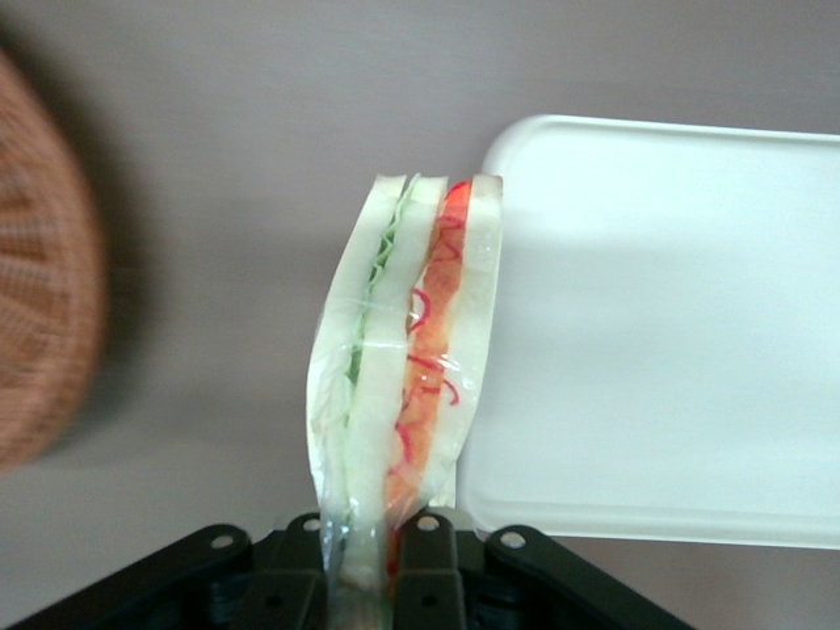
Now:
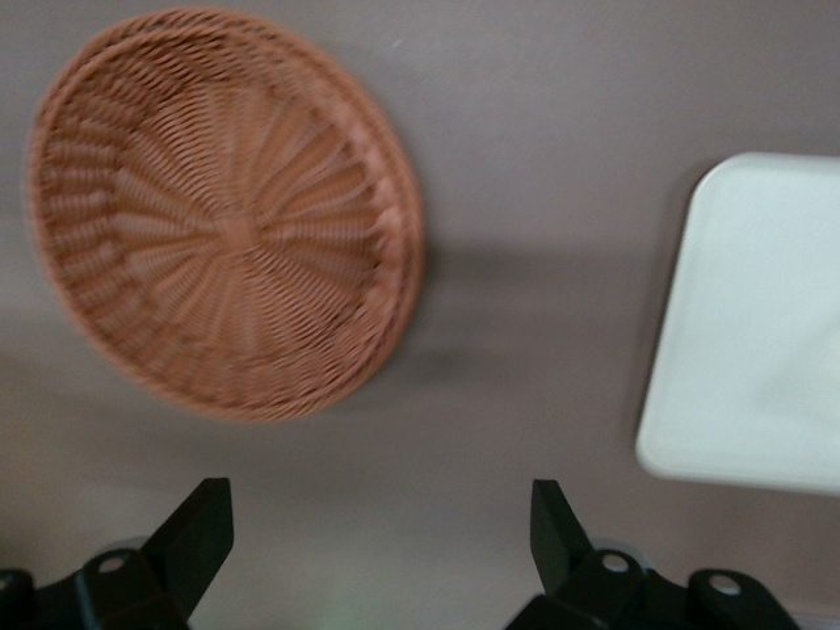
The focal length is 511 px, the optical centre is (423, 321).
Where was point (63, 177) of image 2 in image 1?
out of view
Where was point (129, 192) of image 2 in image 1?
out of view
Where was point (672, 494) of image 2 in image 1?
hidden
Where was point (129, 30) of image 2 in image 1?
out of view
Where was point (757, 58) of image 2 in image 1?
out of view
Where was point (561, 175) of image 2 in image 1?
[315, 149]
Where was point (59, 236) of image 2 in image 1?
out of view
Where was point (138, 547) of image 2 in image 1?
on the gripper
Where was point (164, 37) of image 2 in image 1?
out of view
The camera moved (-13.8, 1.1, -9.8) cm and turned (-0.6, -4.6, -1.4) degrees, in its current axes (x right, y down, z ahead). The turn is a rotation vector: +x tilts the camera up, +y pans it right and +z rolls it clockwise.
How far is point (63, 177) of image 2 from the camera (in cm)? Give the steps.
In image 1: out of view, so can't triangulate
Depth by eye ≈ 37.6 cm
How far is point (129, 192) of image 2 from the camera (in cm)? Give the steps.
In image 1: out of view, so can't triangulate
Depth by eye ≈ 40.5 cm
